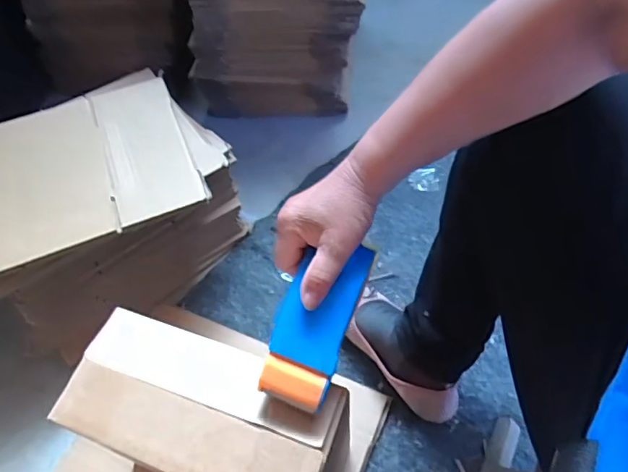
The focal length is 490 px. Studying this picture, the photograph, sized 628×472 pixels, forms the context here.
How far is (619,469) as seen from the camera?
0.257m

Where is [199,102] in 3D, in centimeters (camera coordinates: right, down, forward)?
(-25.9, -30.2, 108.9)

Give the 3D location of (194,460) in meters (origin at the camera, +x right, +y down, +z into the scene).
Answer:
(-0.104, 0.194, 0.418)

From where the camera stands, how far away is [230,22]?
881 mm

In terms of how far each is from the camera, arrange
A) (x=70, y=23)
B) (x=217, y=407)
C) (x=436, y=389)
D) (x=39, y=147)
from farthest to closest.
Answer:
(x=70, y=23) > (x=39, y=147) > (x=436, y=389) > (x=217, y=407)

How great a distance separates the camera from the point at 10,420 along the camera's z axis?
2.328ft

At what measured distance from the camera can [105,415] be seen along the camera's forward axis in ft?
1.495

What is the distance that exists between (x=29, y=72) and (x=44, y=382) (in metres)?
0.692

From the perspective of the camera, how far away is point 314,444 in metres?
0.416

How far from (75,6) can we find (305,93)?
511 mm

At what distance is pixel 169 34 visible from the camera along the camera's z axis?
103.0 centimetres

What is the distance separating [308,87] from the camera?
38.67 inches

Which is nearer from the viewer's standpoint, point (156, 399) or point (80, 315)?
point (156, 399)

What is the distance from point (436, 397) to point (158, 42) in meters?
0.900

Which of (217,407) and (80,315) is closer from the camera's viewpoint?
(217,407)

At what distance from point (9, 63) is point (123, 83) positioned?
35.3 cm

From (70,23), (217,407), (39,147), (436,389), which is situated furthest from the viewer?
(70,23)

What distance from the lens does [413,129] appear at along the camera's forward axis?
0.380 meters

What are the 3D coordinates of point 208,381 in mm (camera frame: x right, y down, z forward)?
(-100, 137, 456)

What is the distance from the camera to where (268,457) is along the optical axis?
41.2 centimetres

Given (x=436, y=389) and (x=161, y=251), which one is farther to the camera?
(x=161, y=251)

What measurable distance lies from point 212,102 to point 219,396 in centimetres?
77.2

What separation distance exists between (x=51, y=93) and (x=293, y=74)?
568 mm
